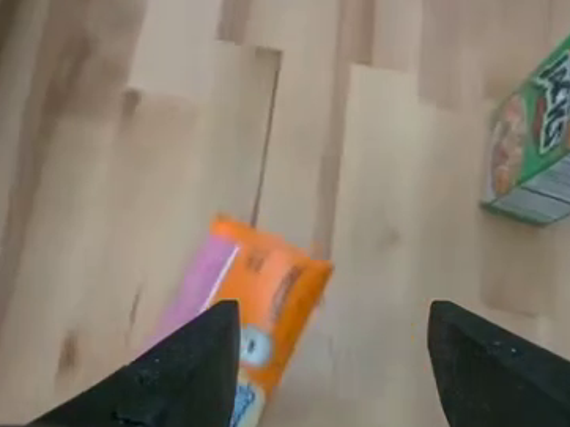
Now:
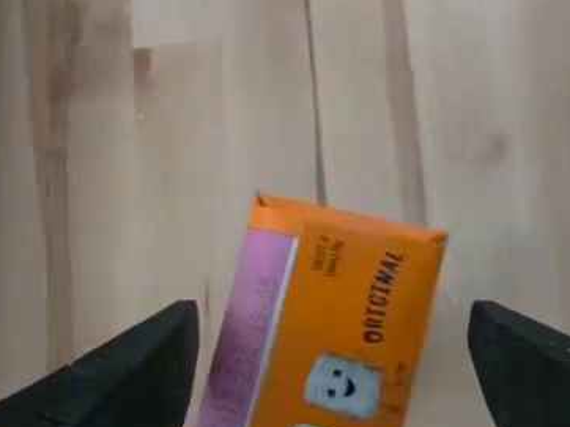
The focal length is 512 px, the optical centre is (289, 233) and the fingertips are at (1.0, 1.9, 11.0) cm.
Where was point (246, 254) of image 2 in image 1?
[206, 251]
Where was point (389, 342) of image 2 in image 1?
[282, 324]
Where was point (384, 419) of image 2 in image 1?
[270, 369]
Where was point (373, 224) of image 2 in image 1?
[289, 247]
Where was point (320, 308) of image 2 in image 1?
[245, 293]
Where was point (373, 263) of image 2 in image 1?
[284, 271]
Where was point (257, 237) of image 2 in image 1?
[217, 241]
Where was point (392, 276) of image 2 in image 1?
[292, 283]
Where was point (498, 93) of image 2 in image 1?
[399, 201]
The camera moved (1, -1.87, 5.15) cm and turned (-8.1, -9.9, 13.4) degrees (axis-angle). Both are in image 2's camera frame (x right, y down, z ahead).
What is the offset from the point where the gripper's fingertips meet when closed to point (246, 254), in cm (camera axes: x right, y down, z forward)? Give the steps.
Same point in image 1: (206, 251)
Lens distortion: small
With the camera's turn undone = (206, 251) rotated by (8.1, 9.9, -13.4) degrees = (292, 187)
Disparity in y = 187 - 254 = -67 px
Pixels from centre = 187 - 233 = -46 px
Depth = (focal length × move down - pixels from centre × move ahead) / disparity = (512 × (-1.87) - (-46) × 5.15) / (-67) = (-957.44 - (-236.9)) / (-67) = -720.54 / (-67) = 10.8 cm
Right of the camera = (x - centre x) × depth / focal length = (246 - 289) × 10.8 / 512 = -0.9 cm
Down from the camera = (y - centre y) × depth / focal length = (254 - 233) × 10.8 / 512 = 0.4 cm
From the fingertips = (right, down, depth) - fingertips = (-0.9, 0.4, 10.8) - (1.0, 1.9, 11.0) = (-1.9, -1.5, -0.2) cm
Between the fingers? maybe
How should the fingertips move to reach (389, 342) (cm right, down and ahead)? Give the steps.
Same point in image 1: (282, 324)
Lens distortion: small
With the camera's turn undone = (282, 324) rotated by (8.1, 9.9, -13.4) degrees = (383, 241)
Disparity in y = 241 - 342 = -101 px
Pixels from centre = 241 - 233 = 8 px
Depth = (focal length × move down - pixels from centre × move ahead) / disparity = (512 × (-1.87) - 8 × 5.15) / (-101) = (-957.44 - 41.2) / (-101) = -998.64 / (-101) = 9.9 cm
Right of the camera = (x - centre x) × depth / focal length = (389 - 289) × 9.9 / 512 = 1.9 cm
Down from the camera = (y - centre y) × depth / focal length = (342 - 233) × 9.9 / 512 = 2.1 cm
From the fingertips = (right, down, depth) - fingertips = (1.9, 2.1, 9.9) - (1.0, 1.9, 11.0) = (0.9, 0.2, -1.1) cm
Between the fingers? yes
